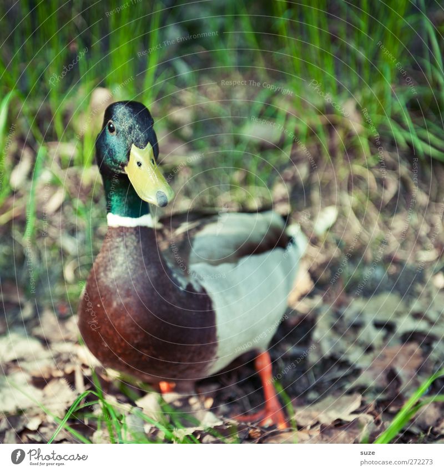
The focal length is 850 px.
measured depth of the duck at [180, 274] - 819 mm
